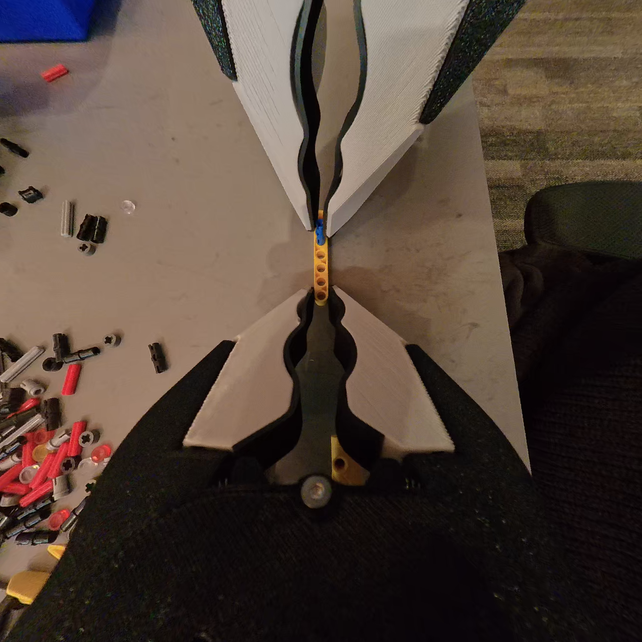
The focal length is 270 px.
The distance from the camera to point (17, 627) is 4 cm.
Taking the grey table @ (174, 278) as the reference, the dark chair @ (583, 219) is farther away by 10 cm.
The estimated distance from the grey table @ (174, 278) to the dark chair @ (583, 219) is 36 cm.
distance from point (254, 417) to point (443, 13) is roughly 11 cm
The camera sees point (443, 13) at a depth of 6 cm.
